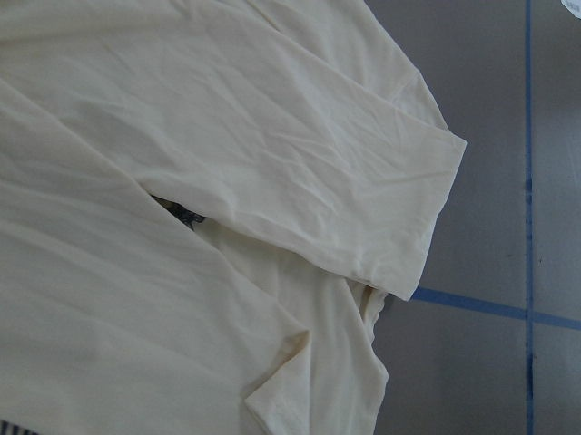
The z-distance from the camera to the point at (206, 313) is 22.1 centimeters.
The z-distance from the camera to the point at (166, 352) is 20.7 centimeters.
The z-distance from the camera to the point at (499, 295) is 37.4 centimeters.
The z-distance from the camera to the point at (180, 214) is 22.1 centimeters.
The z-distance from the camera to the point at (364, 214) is 29.2 centimeters.
